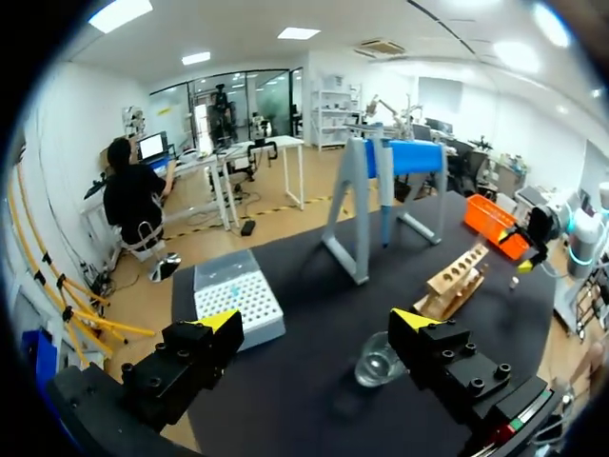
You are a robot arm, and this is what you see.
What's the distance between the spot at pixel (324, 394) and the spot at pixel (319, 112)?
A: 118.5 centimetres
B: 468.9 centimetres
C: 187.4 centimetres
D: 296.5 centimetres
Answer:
B
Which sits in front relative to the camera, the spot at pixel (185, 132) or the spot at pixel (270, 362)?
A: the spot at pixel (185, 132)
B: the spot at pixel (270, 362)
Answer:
B
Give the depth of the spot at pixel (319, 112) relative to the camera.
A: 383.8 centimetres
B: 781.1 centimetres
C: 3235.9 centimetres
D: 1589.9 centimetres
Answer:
A
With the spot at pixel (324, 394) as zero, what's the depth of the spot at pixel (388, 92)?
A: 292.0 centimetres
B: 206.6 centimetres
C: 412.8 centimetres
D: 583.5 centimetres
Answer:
C
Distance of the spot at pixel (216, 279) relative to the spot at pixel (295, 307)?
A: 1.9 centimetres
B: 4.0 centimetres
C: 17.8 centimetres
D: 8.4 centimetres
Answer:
C
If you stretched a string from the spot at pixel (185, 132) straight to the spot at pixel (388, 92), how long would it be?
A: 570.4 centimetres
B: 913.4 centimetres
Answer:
A
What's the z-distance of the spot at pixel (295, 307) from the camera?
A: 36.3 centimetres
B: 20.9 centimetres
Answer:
A
